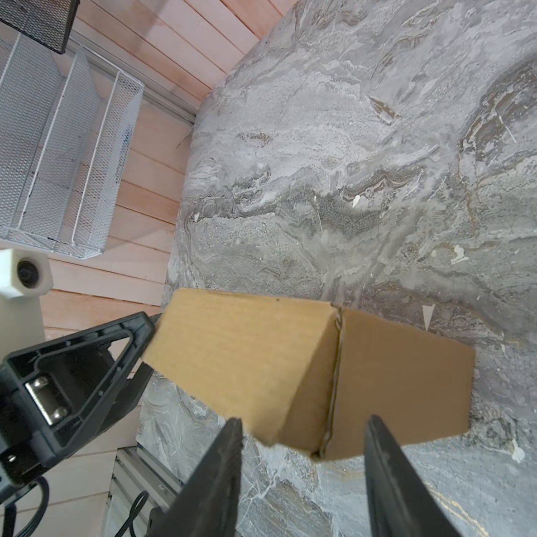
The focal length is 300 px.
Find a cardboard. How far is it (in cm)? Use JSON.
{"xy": [300, 366], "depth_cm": 10.6}
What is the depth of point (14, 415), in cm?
17.8
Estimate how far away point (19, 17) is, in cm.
45.6
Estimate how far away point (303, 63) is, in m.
0.449
